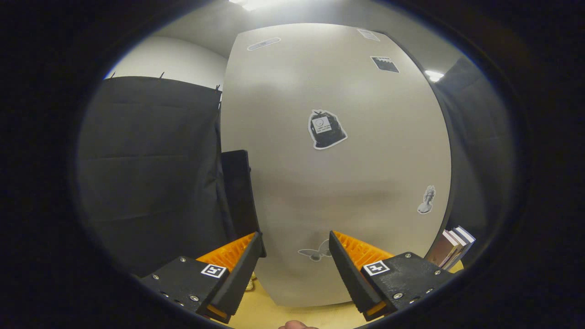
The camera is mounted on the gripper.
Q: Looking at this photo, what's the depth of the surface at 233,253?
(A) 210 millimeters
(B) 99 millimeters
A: (B) 99 millimeters
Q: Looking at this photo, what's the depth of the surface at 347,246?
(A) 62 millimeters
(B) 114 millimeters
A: (B) 114 millimeters
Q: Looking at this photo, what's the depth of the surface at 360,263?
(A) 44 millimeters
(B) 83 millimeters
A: (B) 83 millimeters
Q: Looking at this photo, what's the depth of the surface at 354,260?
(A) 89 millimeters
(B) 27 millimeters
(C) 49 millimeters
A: (A) 89 millimeters
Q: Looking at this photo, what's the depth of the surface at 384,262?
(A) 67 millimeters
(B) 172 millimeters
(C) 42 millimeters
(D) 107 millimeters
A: (A) 67 millimeters
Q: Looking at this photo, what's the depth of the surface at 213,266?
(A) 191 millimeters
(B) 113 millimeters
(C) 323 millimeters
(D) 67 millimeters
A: (D) 67 millimeters
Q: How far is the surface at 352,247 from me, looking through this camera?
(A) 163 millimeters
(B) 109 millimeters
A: (B) 109 millimeters
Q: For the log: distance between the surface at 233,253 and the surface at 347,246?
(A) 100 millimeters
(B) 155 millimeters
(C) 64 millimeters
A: (A) 100 millimeters
